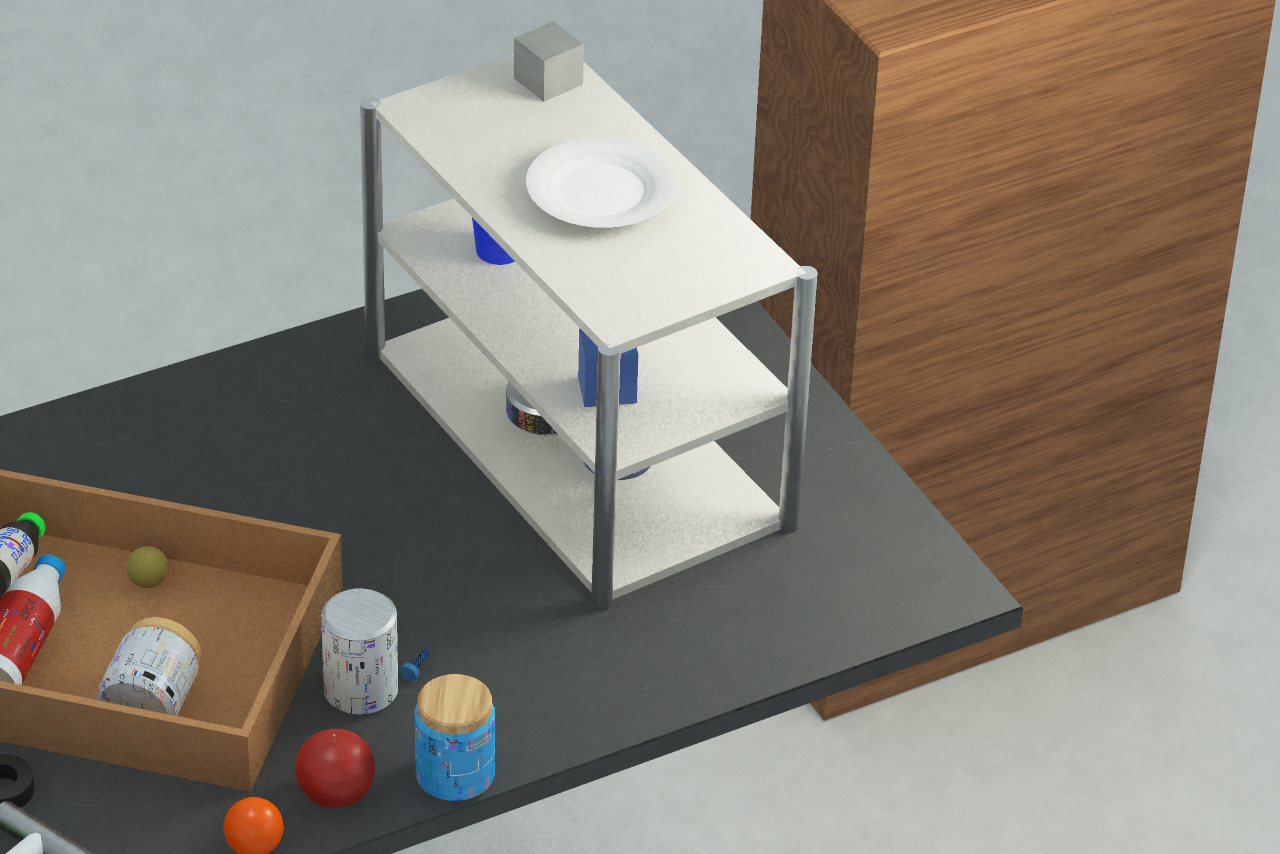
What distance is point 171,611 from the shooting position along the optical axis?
3.970 meters

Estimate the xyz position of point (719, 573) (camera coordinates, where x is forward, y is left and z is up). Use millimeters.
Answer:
(4041, -82, -152)

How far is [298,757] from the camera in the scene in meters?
3.752

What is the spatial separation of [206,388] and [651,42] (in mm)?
2080

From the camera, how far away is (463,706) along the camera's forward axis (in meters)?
3.733

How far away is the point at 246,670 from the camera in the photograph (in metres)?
3.909

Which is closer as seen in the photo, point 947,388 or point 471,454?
point 471,454

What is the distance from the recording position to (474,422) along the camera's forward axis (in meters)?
4.193

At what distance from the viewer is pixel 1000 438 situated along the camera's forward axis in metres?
4.862

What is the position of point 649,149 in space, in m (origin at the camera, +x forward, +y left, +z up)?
(4.001, -0.010, 0.285)

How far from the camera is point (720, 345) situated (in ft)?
13.273

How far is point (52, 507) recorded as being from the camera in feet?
13.201

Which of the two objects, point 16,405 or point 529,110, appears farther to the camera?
point 16,405

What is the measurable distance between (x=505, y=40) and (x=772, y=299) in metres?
1.497

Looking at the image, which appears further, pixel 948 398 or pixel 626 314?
pixel 948 398

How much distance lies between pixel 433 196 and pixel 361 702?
6.899ft

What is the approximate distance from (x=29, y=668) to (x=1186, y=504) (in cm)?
183.5
